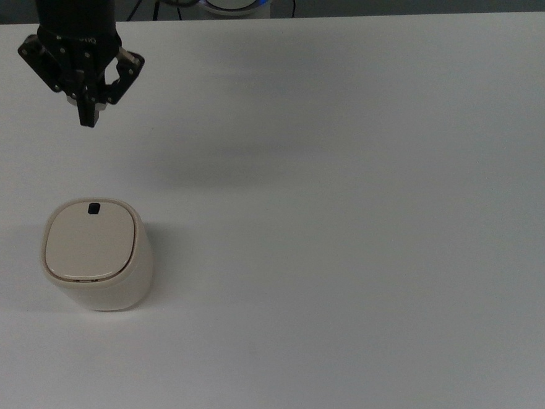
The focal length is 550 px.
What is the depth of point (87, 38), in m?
0.533
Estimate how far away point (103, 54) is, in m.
0.568
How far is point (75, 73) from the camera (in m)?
0.593
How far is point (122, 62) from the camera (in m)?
0.581
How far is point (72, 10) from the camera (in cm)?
50.8
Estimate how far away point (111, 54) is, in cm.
56.7
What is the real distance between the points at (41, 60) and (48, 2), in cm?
9.4
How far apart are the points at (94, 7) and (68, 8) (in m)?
0.024
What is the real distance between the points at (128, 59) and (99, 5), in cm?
7.0
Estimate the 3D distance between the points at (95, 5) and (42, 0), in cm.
4.7
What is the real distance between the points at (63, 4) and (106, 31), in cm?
4.9
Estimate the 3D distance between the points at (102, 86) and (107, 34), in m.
0.074
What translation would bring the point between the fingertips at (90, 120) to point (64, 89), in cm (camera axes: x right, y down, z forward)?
-1.6, -2.7, -3.8
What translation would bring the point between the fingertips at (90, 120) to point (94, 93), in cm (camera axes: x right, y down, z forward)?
2.0, -2.1, -4.4
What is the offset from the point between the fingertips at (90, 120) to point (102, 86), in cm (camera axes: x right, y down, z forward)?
2.7, -3.0, -3.7
